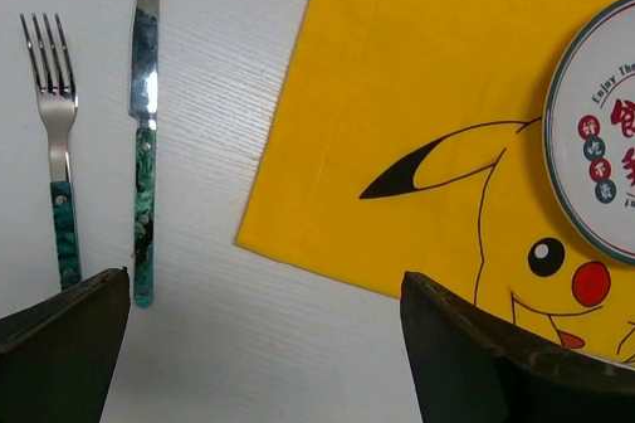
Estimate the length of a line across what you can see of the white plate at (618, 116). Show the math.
Physical size ≈ 18.0 cm
Opposite edges: (617, 3), (617, 258)
Size in pixels = 258 - 3 = 255 px
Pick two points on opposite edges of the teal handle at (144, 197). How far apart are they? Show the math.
Physical size ≈ 11.5 cm
Opposite edges: (143, 307), (145, 129)
Size in pixels = √((145 - 143)² + (307 - 129)²) = 178 px
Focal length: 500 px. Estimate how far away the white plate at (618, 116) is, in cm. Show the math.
Depth = focal length × physical size / size in pixels = 500 × 18.0 / 255 = 35.3 cm
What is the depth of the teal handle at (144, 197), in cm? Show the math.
Depth = focal length × physical size / size in pixels = 500 × 11.5 / 178 = 32.3 cm
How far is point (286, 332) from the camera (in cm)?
34.1
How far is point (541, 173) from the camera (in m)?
0.359
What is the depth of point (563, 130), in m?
0.354
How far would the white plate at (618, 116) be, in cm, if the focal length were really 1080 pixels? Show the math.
Depth = focal length × physical size / size in pixels = 1080 × 18.0 / 255 = 76.2 cm
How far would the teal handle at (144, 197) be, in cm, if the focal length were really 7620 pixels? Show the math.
Depth = focal length × physical size / size in pixels = 7620 × 11.5 / 178 = 492.3 cm
